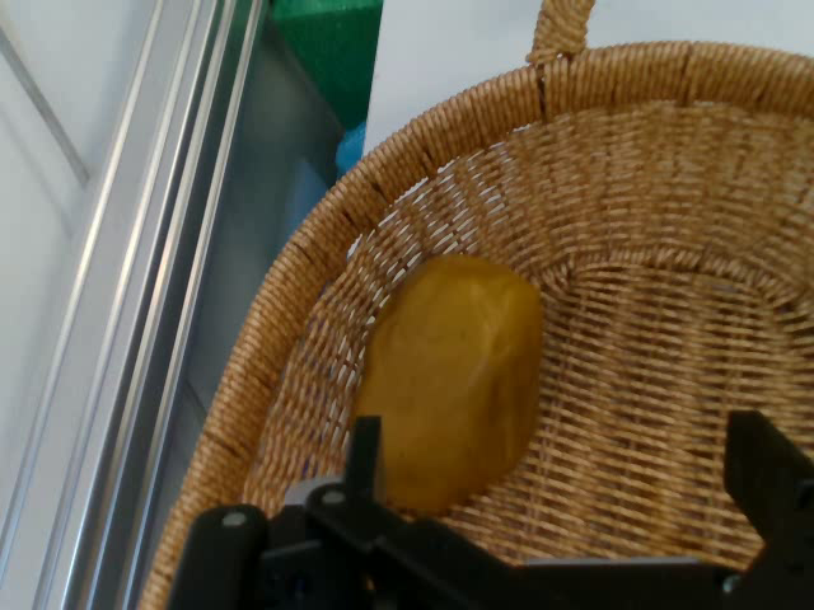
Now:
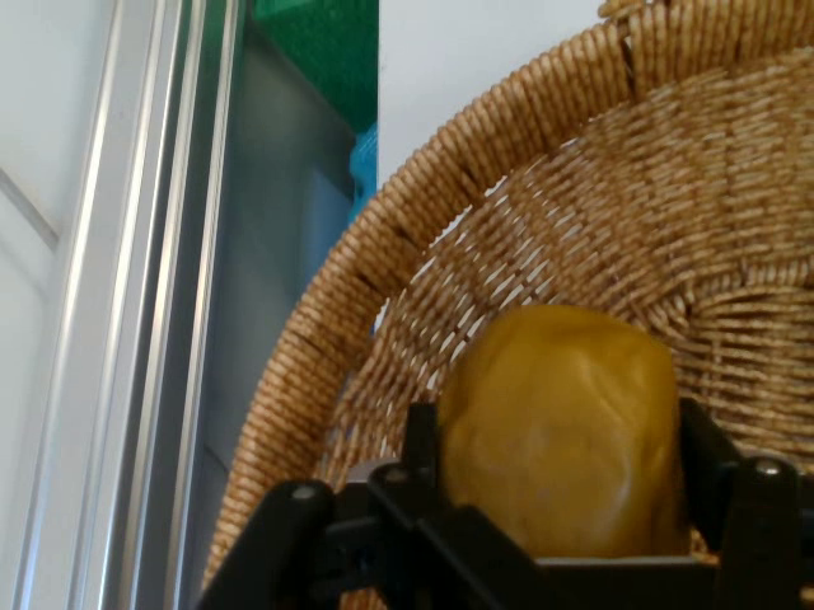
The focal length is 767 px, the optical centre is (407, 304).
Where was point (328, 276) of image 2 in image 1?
[323, 209]
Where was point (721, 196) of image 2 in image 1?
[600, 197]
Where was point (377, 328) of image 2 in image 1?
[350, 253]
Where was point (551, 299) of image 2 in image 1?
[476, 256]
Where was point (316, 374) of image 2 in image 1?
[305, 276]
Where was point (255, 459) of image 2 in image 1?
[256, 324]
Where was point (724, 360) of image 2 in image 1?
[587, 309]
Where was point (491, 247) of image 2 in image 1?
[438, 210]
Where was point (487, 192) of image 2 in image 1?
[439, 169]
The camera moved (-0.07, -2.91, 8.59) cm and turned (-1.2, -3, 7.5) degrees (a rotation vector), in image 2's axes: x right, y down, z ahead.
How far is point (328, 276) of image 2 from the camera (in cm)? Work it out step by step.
Same point in image 1: (323, 209)
Lens distortion: small
Corrected for the turn = (323, 209) rotated by (1.2, 3, -7.5) degrees = (350, 202)
Shift in y = 202 − 276 = -74 px
Pixels from centre = 202 − 304 = -102 px
Depth = (focal length × move down − pixels from centre × move ahead) / shift = (767 × (-2.91) − (-102) × 8.59) / (-74) = (-2231.97 − (-876.18)) / (-74) = -1355.79 / (-74) = 18.3 cm
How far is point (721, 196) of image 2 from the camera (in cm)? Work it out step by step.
Same point in image 1: (600, 197)
Lens distortion: small
Corrected for the turn = (600, 197) rotated by (1.2, 3, -7.5) degrees = (627, 152)
Shift in x = 627 − 721 = -94 px
Pixels from centre = 627 − 407 = 220 px
Depth = (focal length × move right − pixels from centre × move ahead) / shift = (767 × (-0.07) − 220 × 8.59) / (-94) = (-53.69 − 1889.8) / (-94) = -1943.49 / (-94) = 20.7 cm
